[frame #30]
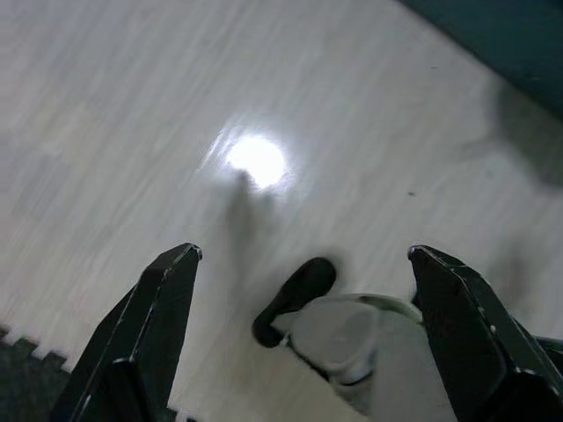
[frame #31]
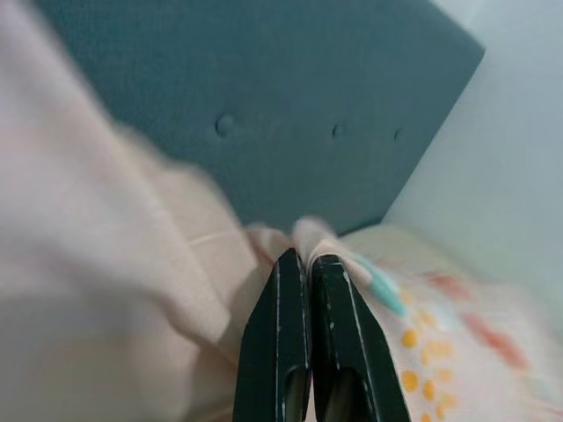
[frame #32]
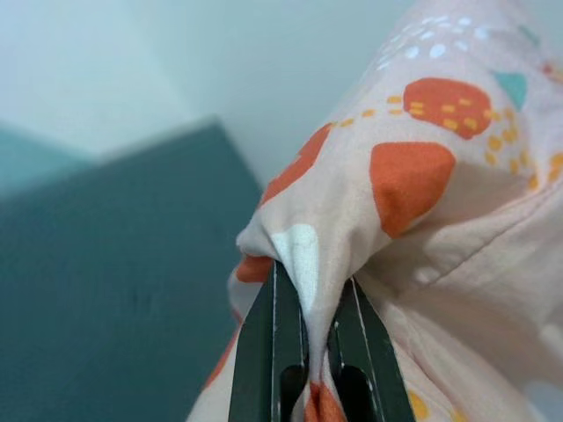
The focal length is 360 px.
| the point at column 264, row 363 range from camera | 6.9 cm |
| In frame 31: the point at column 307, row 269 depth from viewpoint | 9.7 cm |
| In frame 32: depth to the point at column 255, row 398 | 6.6 cm |
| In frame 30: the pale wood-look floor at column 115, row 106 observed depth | 59.0 cm |
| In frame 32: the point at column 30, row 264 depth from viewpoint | 40.6 cm |
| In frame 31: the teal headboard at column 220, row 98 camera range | 35.3 cm |
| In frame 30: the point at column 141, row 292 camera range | 8.1 cm |
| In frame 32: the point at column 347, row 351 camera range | 7.0 cm |
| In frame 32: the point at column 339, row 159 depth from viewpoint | 9.4 cm |
